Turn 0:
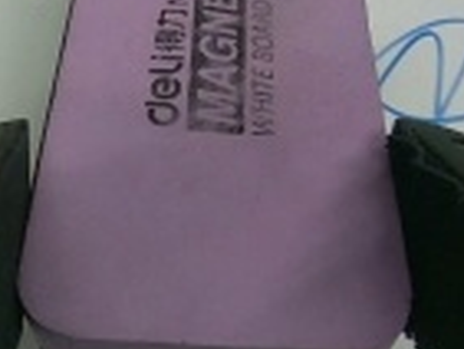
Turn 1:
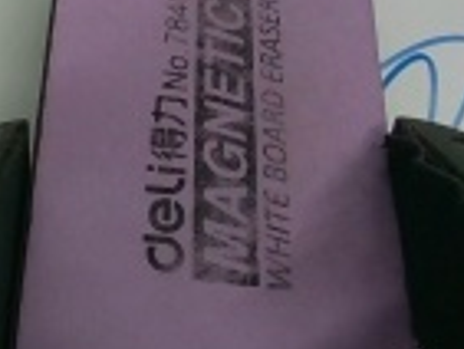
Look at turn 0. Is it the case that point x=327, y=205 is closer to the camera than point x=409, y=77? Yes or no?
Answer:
yes
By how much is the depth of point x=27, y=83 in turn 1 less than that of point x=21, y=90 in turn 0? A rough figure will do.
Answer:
0.04 meters
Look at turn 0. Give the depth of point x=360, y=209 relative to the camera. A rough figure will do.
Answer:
0.09 meters
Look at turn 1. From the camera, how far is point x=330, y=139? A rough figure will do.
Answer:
0.09 meters
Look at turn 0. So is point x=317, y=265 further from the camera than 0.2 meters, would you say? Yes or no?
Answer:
no
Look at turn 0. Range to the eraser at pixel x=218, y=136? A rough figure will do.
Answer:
0.10 meters
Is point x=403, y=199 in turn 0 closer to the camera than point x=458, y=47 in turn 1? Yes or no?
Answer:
yes
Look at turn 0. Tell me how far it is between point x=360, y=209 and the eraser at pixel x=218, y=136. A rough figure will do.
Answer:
0.02 meters
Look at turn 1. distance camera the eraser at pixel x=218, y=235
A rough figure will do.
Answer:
0.09 meters
